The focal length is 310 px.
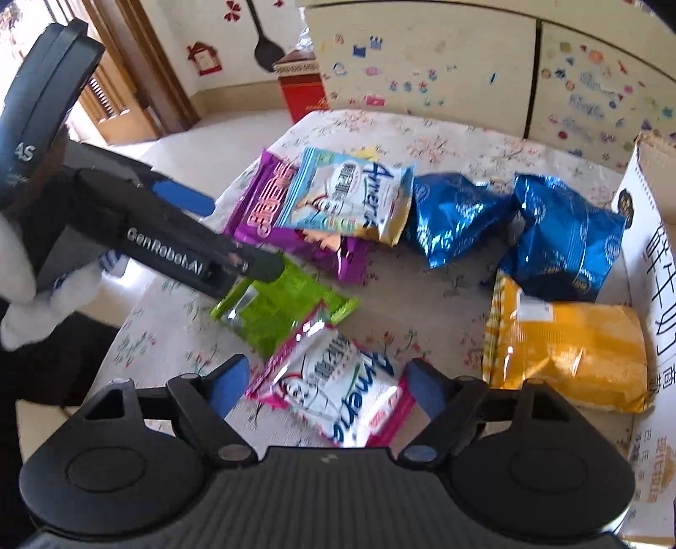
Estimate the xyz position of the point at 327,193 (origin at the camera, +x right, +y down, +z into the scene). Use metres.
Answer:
(-0.001, -0.065, 0.205)

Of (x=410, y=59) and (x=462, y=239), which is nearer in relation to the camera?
(x=462, y=239)

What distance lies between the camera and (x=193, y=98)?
108.3 cm

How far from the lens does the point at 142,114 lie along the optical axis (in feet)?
3.476

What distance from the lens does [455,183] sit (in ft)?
0.613

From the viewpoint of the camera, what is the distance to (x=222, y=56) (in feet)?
2.874

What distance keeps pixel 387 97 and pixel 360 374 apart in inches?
13.66

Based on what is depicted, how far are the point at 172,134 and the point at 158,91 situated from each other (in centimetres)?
23.1

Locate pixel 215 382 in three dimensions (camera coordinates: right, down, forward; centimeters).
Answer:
(-3.8, 3.1, 9.7)

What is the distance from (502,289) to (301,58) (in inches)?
23.94

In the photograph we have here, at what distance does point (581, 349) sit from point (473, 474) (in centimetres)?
11.7

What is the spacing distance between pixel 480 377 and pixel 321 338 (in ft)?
0.340

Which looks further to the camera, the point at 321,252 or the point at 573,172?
the point at 573,172

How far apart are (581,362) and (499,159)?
0.231m

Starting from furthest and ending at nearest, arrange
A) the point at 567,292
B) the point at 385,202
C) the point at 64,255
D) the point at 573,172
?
the point at 573,172 → the point at 385,202 → the point at 567,292 → the point at 64,255

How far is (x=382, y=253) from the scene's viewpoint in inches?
8.84

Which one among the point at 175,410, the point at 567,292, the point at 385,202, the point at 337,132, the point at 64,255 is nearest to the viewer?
the point at 175,410

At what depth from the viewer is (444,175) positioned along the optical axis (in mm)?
194

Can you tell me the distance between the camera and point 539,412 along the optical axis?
7.0 cm

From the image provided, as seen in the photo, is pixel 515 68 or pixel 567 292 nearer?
pixel 567 292

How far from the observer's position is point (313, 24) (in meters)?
0.278

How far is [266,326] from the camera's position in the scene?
0.205m

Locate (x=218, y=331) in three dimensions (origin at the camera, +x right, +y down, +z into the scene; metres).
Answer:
(-0.081, 0.031, 0.218)
